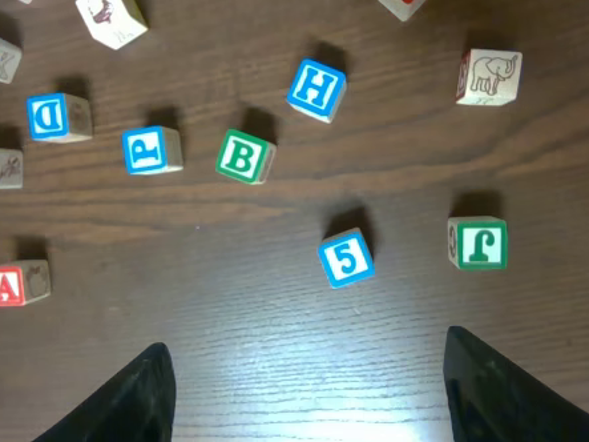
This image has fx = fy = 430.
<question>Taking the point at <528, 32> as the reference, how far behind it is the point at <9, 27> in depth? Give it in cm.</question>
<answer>5.2 cm</answer>
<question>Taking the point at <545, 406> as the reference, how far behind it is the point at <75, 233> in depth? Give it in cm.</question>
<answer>28.1 cm</answer>
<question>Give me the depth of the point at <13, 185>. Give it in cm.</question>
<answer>33.8 cm</answer>
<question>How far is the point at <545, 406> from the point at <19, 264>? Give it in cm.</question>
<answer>36.1 cm</answer>
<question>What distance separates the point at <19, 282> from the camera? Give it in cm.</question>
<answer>32.2 cm</answer>
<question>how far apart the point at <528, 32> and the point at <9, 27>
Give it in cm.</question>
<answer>38.6 cm</answer>
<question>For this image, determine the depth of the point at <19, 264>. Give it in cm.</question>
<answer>32.7 cm</answer>
